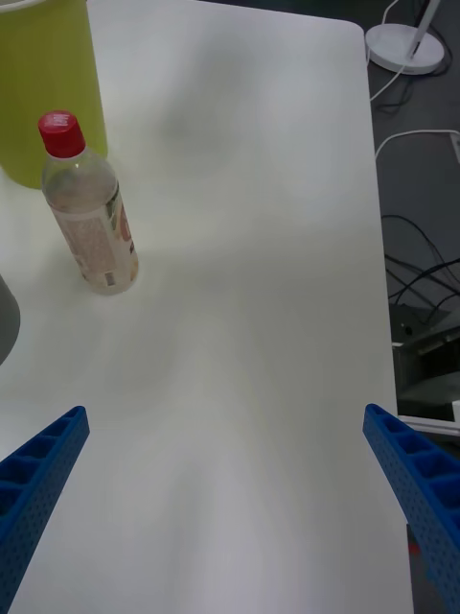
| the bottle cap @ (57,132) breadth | 3 cm |
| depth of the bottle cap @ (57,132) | 29 cm |
